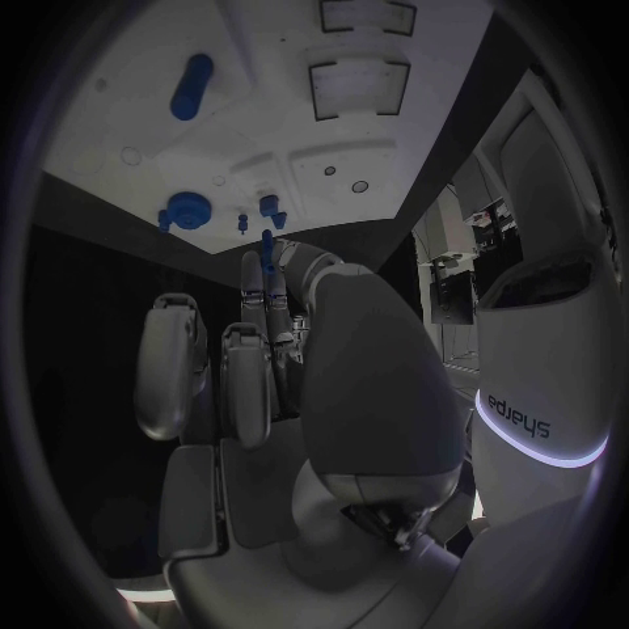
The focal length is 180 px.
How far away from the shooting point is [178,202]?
16.3 cm

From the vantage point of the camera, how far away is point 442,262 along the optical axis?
4.913ft

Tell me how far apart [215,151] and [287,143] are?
7.1 cm

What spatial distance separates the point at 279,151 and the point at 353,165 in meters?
0.081

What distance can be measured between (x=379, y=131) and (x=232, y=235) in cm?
26.4

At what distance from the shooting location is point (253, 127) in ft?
0.382

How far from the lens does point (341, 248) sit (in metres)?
0.427

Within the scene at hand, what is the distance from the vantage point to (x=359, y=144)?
143 mm

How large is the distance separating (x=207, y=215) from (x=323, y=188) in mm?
157

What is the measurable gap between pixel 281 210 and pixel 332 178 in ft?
0.287

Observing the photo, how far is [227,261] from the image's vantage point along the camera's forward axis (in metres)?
0.400

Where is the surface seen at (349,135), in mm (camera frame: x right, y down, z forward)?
(37, -138, 135)

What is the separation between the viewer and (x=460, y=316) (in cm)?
120.1

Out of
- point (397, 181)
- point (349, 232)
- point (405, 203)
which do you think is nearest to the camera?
point (397, 181)

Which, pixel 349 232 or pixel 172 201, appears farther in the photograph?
pixel 349 232

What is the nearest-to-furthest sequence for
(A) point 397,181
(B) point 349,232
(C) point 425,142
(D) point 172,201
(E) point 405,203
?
1. (C) point 425,142
2. (D) point 172,201
3. (A) point 397,181
4. (E) point 405,203
5. (B) point 349,232

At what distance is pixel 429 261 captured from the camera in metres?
1.420

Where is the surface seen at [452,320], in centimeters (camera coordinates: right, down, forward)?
(128.5, 4.7, 128.8)

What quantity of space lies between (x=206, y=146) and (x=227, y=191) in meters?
0.069

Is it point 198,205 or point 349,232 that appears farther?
point 349,232

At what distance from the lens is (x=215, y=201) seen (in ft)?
0.640

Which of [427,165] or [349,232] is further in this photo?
[349,232]

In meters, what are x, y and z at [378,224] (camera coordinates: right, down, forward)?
(0.136, -0.145, 0.324)
